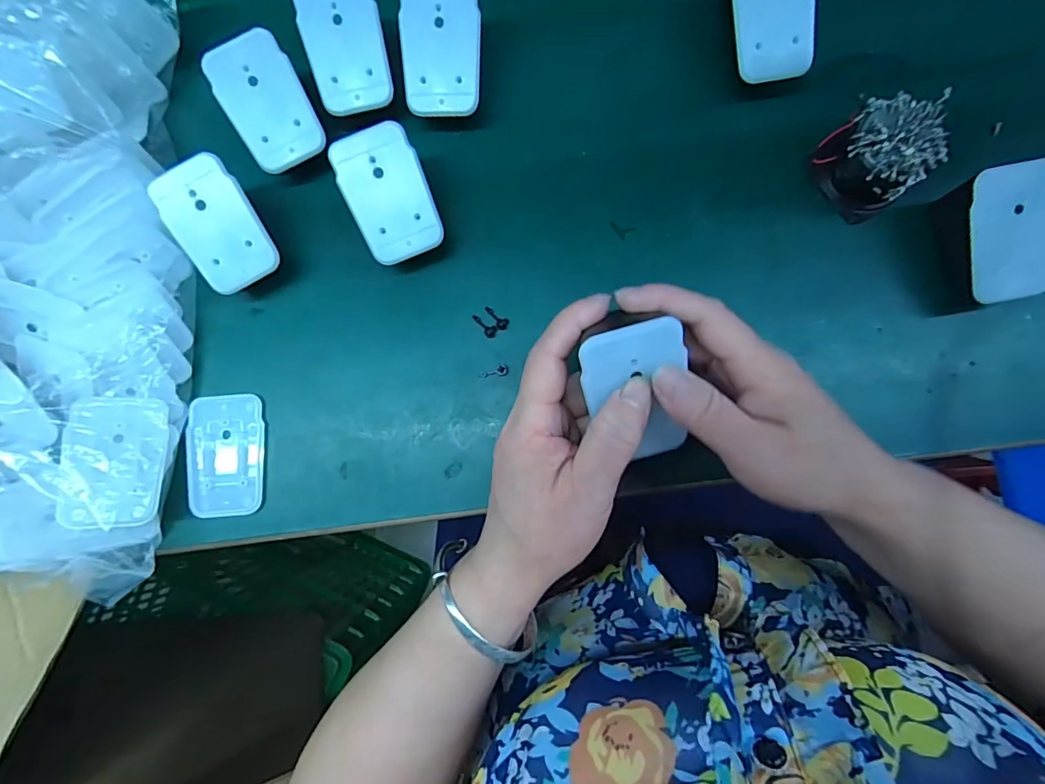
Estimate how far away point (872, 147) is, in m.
0.262
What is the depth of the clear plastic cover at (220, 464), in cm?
29.9
